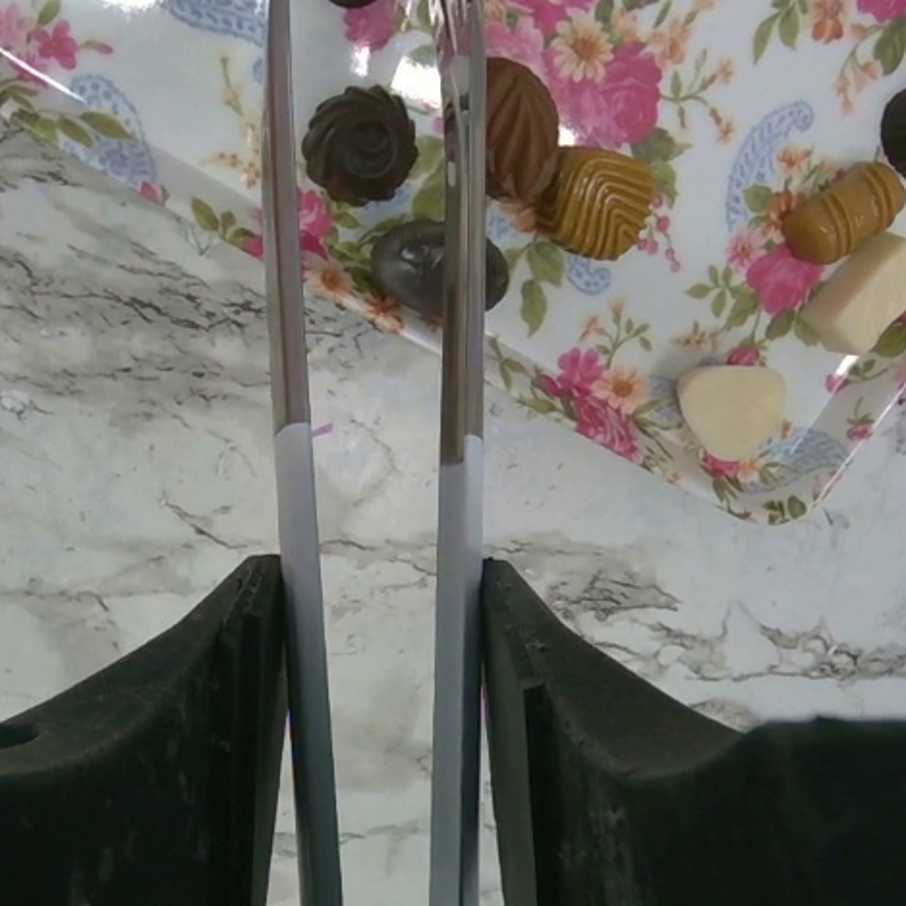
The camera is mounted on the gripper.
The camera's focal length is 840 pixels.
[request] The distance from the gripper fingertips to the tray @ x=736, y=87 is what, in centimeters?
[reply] 18 centimeters
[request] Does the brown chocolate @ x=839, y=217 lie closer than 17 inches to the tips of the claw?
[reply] yes
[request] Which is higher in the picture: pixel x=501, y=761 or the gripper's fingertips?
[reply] the gripper's fingertips
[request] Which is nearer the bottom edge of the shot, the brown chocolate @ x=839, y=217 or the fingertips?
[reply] the fingertips
